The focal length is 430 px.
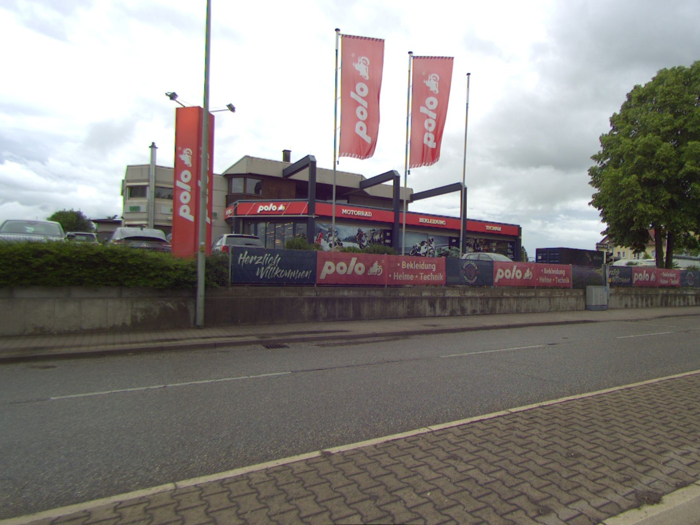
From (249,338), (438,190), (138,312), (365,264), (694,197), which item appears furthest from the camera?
(438,190)

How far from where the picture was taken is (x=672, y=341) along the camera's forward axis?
9410mm

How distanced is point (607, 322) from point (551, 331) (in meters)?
4.18

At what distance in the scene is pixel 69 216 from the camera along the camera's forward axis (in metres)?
75.3

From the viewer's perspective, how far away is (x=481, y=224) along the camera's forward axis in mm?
38457

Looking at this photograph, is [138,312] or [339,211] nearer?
[138,312]

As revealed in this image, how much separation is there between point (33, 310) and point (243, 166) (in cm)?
2565

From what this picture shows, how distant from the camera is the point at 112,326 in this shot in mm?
10411

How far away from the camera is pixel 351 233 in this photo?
32635 millimetres

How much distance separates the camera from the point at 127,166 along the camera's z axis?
1305 inches

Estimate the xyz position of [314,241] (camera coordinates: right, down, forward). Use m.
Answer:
(-2.24, -1.30, 28.03)

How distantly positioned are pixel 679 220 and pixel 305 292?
102 ft

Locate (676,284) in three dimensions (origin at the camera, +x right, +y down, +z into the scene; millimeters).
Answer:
(18790, 1231, 23708)

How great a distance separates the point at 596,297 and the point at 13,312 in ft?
68.3

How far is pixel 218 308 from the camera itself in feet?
37.9

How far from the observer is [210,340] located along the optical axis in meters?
9.31

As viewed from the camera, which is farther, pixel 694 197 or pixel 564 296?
pixel 694 197

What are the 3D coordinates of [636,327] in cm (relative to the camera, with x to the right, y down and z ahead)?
(861, 187, 1244)

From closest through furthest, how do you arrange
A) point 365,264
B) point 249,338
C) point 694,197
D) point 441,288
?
point 249,338, point 365,264, point 441,288, point 694,197

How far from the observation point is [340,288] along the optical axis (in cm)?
1337

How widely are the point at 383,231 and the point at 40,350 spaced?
86.4 feet

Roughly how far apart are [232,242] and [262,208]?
1724cm

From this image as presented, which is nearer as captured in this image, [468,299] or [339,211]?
[468,299]
